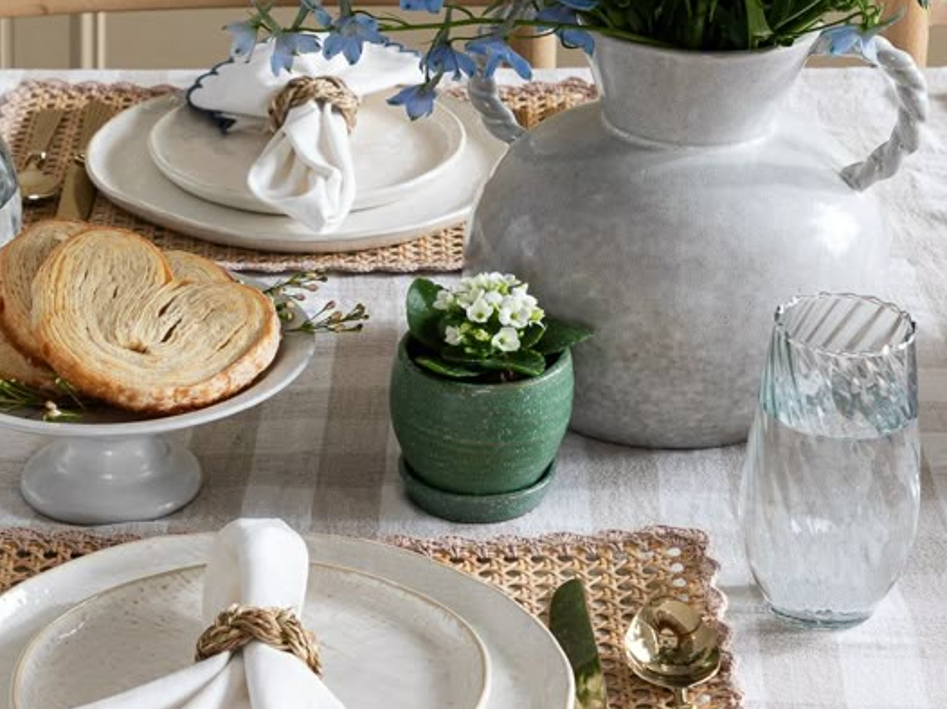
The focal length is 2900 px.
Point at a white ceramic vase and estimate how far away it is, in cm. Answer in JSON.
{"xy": [683, 229], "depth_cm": 160.6}
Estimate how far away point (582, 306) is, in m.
1.632
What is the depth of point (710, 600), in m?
1.494
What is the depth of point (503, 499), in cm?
158.1
